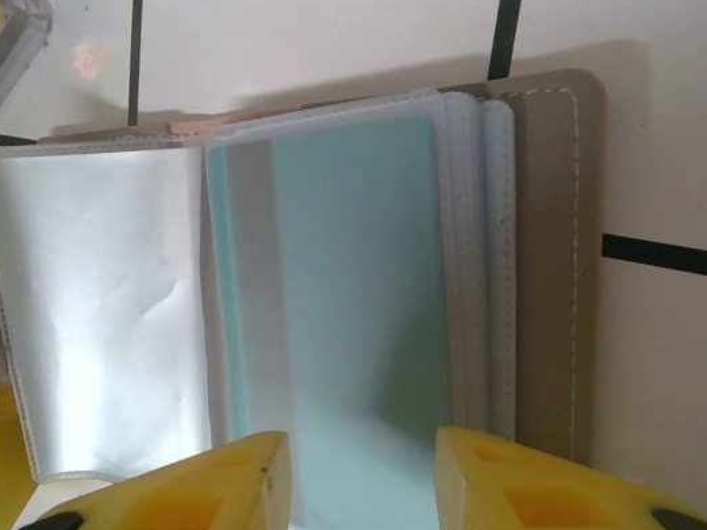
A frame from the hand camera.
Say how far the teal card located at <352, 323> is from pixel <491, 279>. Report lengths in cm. 3.0 cm
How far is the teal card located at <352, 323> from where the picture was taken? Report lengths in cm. 11.0 cm.
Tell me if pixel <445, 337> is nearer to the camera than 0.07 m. no
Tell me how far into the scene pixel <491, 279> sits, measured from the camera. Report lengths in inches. The depth is 3.8 in.
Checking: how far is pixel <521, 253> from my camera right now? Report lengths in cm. Estimated at 9.7 cm.
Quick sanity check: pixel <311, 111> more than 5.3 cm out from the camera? yes
